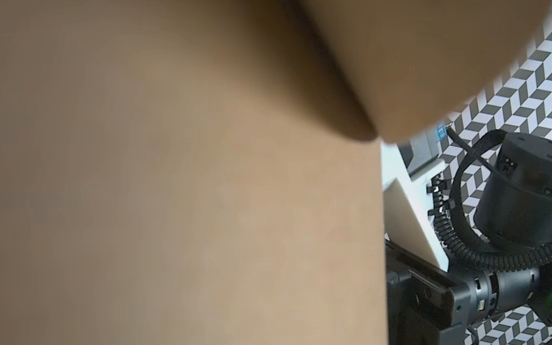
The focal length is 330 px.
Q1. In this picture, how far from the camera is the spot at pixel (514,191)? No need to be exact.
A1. 17 cm.

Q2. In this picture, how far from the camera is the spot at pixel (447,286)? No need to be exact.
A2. 15 cm.

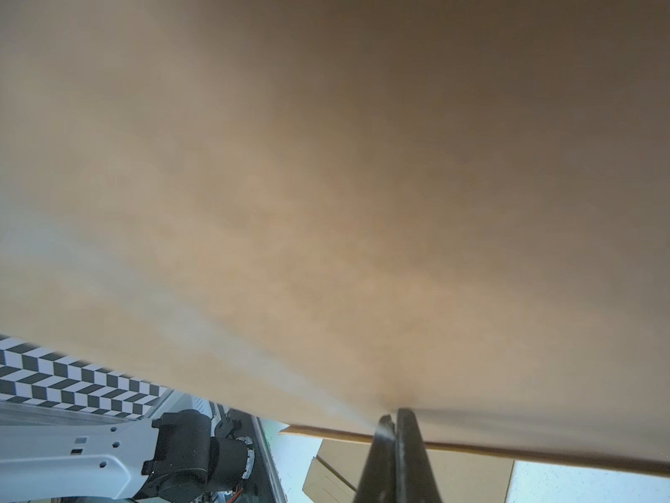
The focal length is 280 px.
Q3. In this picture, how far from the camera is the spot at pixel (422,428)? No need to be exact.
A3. 11 cm.

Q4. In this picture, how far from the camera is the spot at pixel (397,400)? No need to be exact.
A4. 9 cm.

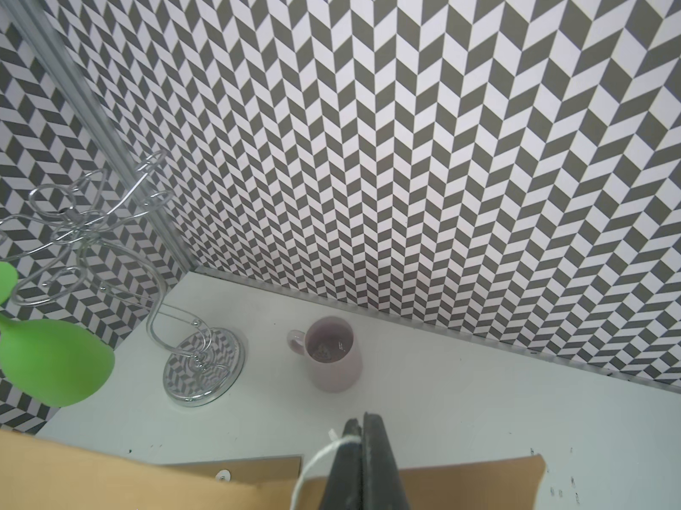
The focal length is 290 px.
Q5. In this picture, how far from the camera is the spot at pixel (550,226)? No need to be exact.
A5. 38 cm.

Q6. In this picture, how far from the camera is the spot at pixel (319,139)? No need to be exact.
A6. 42 cm.

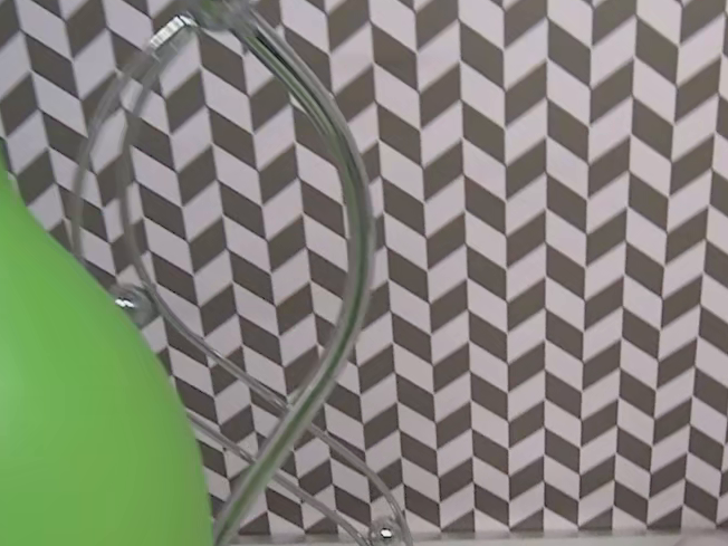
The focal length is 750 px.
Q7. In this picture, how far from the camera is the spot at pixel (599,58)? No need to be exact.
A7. 45 cm.

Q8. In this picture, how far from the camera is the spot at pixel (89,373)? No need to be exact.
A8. 14 cm.

